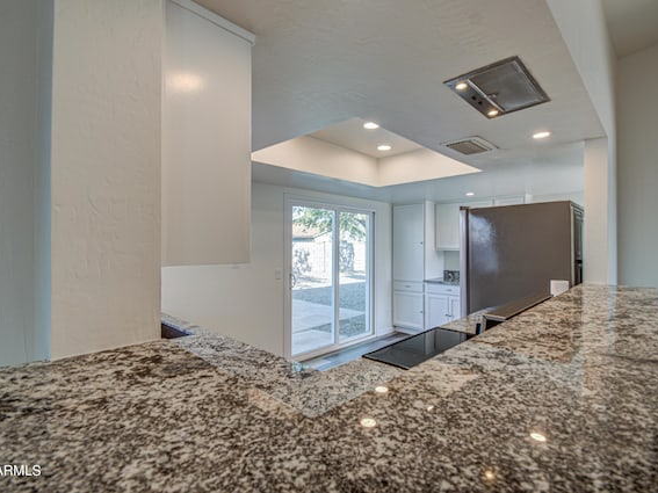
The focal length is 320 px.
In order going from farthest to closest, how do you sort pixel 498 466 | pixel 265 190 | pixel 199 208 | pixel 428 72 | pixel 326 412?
pixel 265 190 > pixel 428 72 > pixel 199 208 > pixel 326 412 > pixel 498 466

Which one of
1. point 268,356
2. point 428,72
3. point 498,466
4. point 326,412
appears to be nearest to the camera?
point 498,466

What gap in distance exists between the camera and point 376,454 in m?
0.37

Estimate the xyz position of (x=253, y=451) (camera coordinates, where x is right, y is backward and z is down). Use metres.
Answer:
(-0.09, -0.38, 0.25)

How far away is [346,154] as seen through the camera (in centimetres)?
327

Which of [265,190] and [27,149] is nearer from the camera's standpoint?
[27,149]

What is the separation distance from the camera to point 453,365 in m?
0.64

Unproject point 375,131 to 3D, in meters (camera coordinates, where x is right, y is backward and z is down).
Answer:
(0.41, -2.80, -1.02)

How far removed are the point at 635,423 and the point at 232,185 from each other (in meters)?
1.05

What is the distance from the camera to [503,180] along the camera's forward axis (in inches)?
129

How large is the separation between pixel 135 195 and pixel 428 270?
15.0 ft

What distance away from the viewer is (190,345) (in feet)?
2.91

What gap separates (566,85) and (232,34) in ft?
4.55

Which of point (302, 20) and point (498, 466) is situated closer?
point (498, 466)

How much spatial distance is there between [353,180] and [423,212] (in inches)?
74.7

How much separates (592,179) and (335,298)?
3014mm

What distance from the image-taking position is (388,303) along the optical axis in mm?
5084

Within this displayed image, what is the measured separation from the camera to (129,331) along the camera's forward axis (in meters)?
0.80

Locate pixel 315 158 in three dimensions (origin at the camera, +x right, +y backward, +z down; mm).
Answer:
(-131, -2971, -829)

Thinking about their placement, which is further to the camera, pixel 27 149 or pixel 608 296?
pixel 608 296

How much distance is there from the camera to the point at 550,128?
1853mm

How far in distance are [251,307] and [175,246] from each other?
2524 mm

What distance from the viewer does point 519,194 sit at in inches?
159
